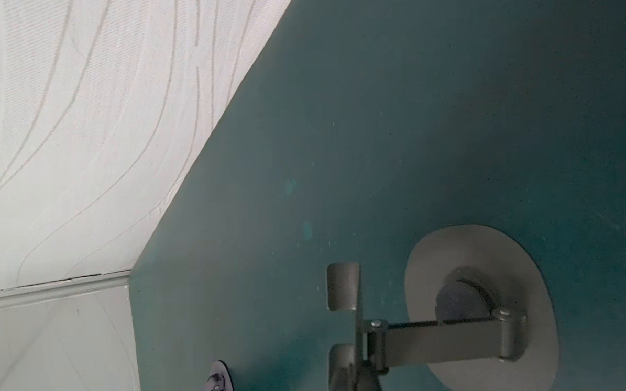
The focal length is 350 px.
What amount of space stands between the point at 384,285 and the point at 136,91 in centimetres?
35.4

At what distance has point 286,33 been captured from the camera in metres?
0.33

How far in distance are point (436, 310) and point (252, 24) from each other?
1.002 feet

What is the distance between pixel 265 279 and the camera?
365mm

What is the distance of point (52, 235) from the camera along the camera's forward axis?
691mm

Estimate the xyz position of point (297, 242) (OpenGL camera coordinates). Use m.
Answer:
(-0.011, -0.038, -0.314)

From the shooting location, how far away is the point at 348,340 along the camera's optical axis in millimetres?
260

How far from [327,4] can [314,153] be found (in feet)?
0.36

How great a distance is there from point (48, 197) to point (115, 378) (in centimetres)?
53.6

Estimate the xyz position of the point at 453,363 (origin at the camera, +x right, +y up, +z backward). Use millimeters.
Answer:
(78, -86, -187)

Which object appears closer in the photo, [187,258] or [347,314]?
[347,314]

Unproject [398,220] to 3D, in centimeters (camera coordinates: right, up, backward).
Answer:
(5.6, -1.5, -21.8)

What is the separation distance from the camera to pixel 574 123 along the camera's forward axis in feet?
0.45

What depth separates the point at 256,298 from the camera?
0.38 meters

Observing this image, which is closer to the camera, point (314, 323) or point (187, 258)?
point (314, 323)

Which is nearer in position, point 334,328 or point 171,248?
point 334,328

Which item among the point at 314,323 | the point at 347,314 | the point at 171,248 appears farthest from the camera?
the point at 171,248

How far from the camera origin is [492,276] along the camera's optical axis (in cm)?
16.7

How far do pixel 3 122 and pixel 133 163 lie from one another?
0.511 feet

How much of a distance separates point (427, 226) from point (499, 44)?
0.317 feet

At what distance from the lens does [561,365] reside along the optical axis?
143mm

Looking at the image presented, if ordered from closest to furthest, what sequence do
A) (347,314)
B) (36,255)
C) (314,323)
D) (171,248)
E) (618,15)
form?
1. (618,15)
2. (347,314)
3. (314,323)
4. (171,248)
5. (36,255)

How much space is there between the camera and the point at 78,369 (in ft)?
2.92
